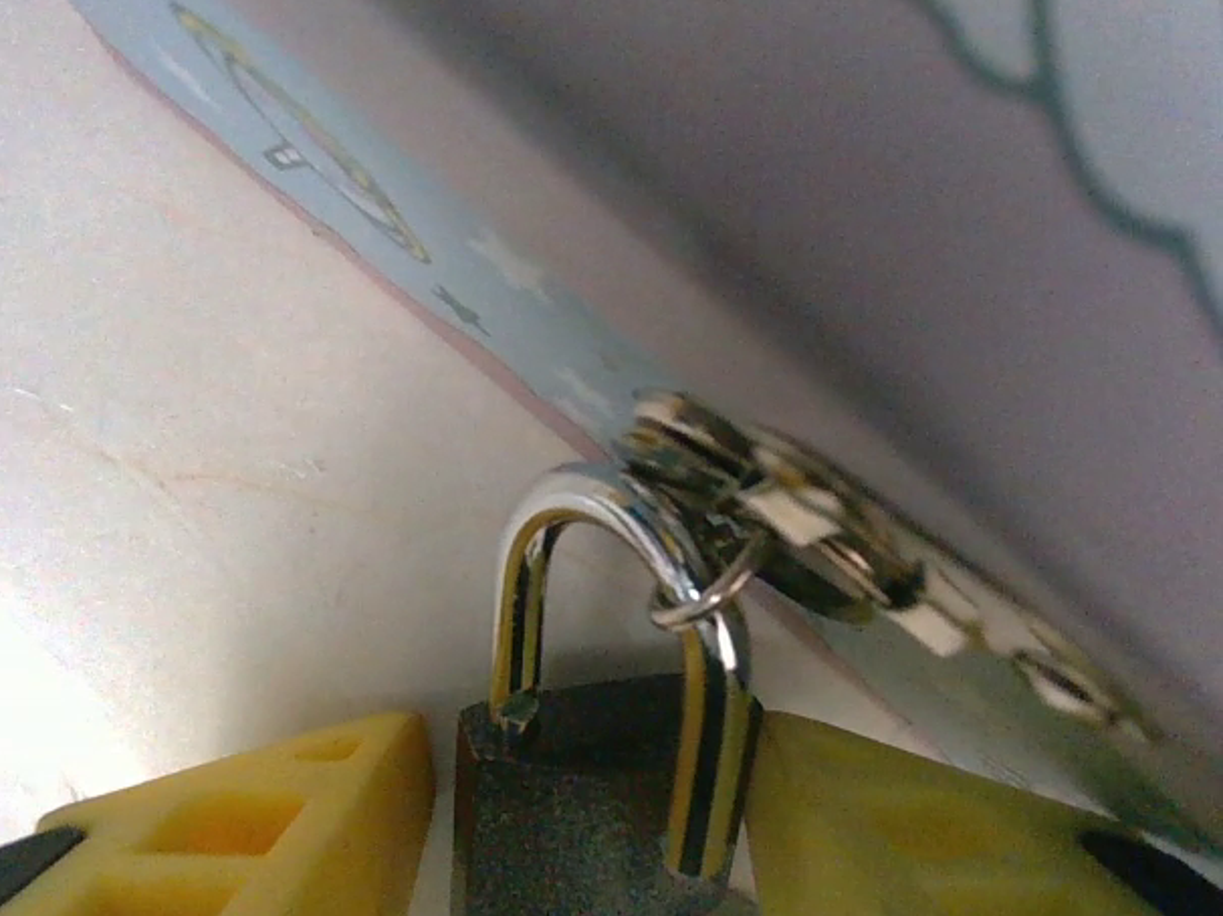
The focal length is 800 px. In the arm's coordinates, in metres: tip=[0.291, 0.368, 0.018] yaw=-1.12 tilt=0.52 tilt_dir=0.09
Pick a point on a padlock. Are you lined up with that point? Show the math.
Padlock: at (582, 836)
Spot straight below the gripper: (584, 747)
Gap right in the image ≈ -0.004 m
Gap up in the image ≈ -0.003 m
Image right, in the arm's axes = (cos(yaw), sin(yaw)) = (cos(-1.12), sin(-1.12)) = (0.436, -0.900)
Image up, in the arm's axes = (-sin(yaw), cos(yaw)) = (0.900, 0.436)
Move = gap right × image right + gap up × image up = -0.004 × (0.436, -0.900) + (-0.003) × (0.900, 0.436) = (-0.004, 0.002) m
Target = tip + move = (0.291, 0.368) + (-0.004, 0.002) = (0.287, 0.370) m
Length of the move = √((-0.004)² + 0.002²) = 0.004 m
Lined up (within 0.02 m)? 0.004 < 0.02, so yes
